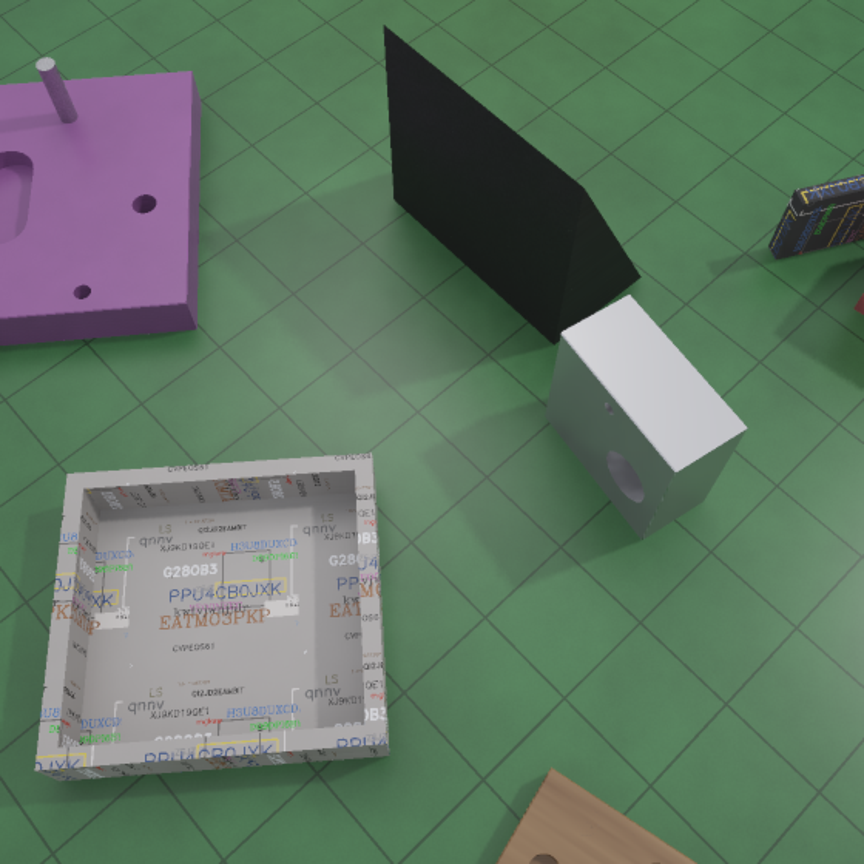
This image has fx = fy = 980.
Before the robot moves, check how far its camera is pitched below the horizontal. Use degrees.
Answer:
63
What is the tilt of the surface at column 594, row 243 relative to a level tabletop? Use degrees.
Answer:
90
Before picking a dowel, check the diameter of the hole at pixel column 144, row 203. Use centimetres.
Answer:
1.2
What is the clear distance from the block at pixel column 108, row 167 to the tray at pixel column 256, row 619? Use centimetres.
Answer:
8.1
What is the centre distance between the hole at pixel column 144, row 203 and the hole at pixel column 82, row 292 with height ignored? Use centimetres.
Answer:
5.5
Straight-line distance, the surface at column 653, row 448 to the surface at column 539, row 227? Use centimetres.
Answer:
10.5
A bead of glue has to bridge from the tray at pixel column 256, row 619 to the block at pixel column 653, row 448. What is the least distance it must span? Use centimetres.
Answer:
8.0
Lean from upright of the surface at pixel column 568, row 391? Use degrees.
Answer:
0
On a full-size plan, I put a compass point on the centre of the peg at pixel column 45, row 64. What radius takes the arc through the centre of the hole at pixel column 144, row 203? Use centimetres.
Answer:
7.1
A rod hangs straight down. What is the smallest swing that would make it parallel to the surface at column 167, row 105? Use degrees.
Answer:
90
